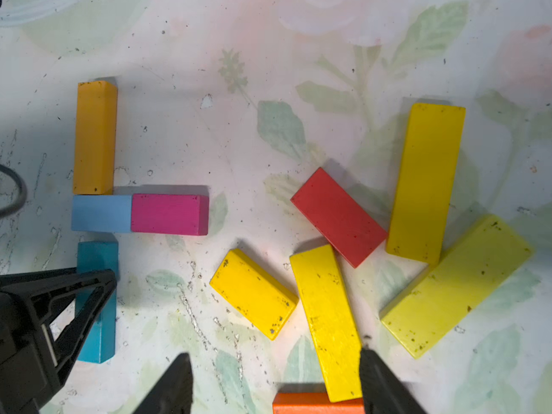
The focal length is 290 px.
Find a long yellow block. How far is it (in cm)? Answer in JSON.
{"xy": [327, 319], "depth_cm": 18.7}
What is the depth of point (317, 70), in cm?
21.1
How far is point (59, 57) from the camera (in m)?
0.28
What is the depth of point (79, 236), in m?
0.26
